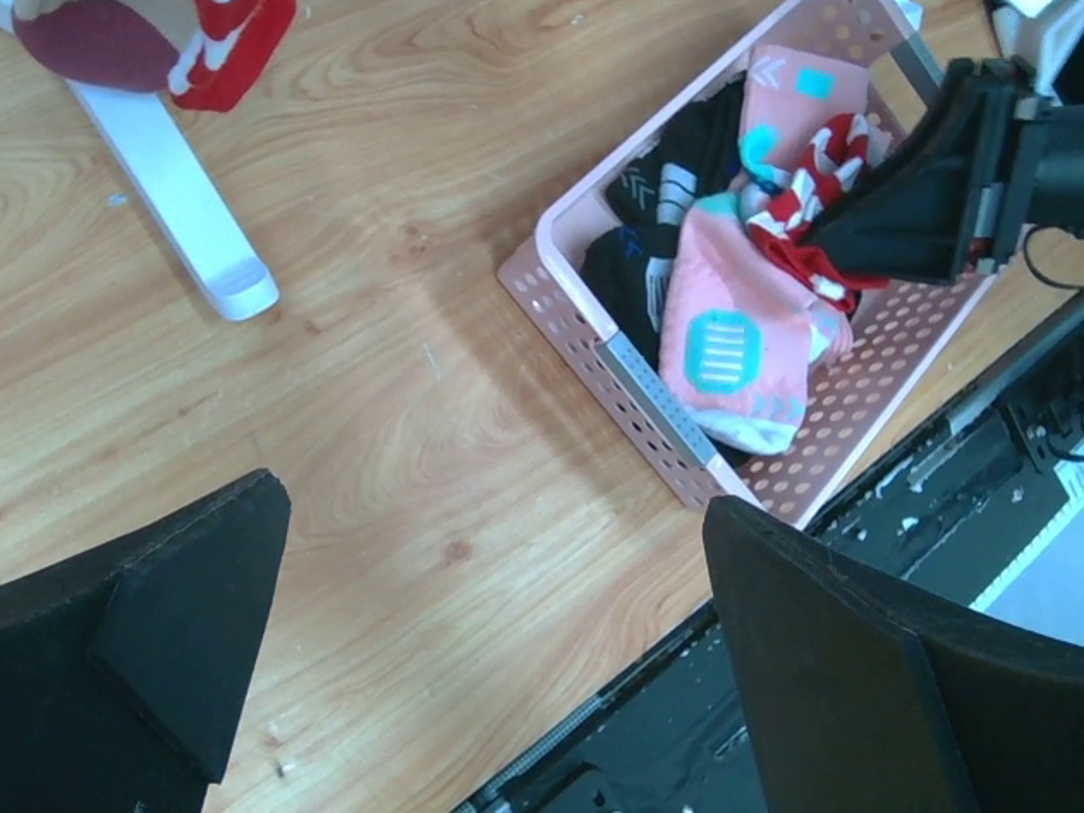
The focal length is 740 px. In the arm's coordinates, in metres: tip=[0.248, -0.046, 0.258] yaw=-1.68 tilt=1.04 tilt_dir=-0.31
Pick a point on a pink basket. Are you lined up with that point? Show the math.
Pink basket: pixel (861, 382)
Spot straight below the gripper: (335, 503)
Error right in the picture ≈ 0.299 m
Error up in the picture ≈ 0.077 m
Picture right, in the arm's axes = (cos(yaw), sin(yaw)) = (cos(-1.68), sin(-1.68)) = (-0.109, -0.994)
Picture up, in the arm's axes = (-sin(yaw), cos(yaw)) = (0.994, -0.109)
Move = error right × picture right + error up × picture up = 0.299 × (-0.109, -0.994) + 0.077 × (0.994, -0.109) = (0.044, -0.306) m
New position = tip + move = (0.248, -0.046) + (0.044, -0.306) = (0.292, -0.352) m
Distance to move = √(0.044² + (-0.306)²) = 0.309 m
Lined up (within 0.02 m)? 0.309 ≥ 0.02, so no
